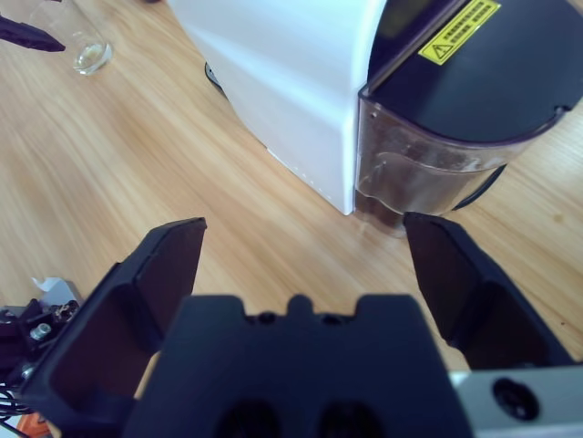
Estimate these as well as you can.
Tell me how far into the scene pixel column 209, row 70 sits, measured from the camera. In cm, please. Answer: 34.0 centimeters
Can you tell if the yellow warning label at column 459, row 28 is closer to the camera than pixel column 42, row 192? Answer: yes
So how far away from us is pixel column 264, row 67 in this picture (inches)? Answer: 6.6 inches
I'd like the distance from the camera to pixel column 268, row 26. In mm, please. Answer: 132 millimeters
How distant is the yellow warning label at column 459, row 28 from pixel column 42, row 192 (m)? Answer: 0.494 meters
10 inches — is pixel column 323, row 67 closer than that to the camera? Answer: yes
